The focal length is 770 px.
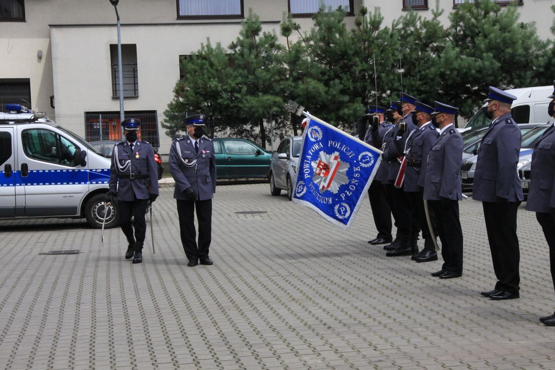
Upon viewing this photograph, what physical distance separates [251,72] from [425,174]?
20404 mm

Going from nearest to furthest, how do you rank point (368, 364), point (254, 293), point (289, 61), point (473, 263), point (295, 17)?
point (368, 364)
point (254, 293)
point (473, 263)
point (289, 61)
point (295, 17)

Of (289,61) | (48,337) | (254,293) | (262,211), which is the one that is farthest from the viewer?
(289,61)

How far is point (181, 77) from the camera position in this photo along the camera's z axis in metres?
35.6

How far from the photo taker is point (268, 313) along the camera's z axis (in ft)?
23.2

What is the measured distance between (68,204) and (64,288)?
5.82 m

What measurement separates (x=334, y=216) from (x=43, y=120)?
698 cm

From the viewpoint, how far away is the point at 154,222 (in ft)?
51.1

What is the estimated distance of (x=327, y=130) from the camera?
10.7m

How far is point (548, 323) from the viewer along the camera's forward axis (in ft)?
20.7

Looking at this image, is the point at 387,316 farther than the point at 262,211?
No

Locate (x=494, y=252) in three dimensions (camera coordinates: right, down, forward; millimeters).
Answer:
(2097, 657, 7402)

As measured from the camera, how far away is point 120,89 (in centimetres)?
2847

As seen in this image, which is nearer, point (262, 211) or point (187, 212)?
point (187, 212)

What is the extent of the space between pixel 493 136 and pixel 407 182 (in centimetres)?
247

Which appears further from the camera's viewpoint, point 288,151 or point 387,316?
point 288,151

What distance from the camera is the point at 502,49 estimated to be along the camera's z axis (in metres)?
28.7

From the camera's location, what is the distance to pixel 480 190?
24.2 ft

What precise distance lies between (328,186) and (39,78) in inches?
1111

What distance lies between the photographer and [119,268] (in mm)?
10008

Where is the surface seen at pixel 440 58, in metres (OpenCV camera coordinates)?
(6.12, -4.75, 28.69)

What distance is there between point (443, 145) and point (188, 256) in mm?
3583

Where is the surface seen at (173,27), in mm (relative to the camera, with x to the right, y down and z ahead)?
(-4760, -7202, 34906)
